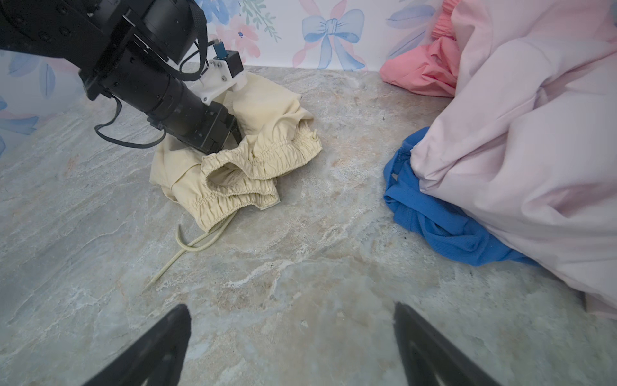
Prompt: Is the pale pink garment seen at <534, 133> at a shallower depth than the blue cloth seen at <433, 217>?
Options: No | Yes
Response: Yes

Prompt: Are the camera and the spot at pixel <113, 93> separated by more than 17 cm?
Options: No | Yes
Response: Yes

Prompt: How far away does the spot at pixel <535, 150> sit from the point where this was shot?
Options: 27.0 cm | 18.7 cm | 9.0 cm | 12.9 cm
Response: 18.7 cm

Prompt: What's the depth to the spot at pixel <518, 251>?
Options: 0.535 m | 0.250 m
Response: 0.250 m

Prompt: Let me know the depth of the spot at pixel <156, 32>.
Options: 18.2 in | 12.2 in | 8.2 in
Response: 8.2 in

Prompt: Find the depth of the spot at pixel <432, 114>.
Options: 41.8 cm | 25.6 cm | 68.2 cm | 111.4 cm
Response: 41.8 cm

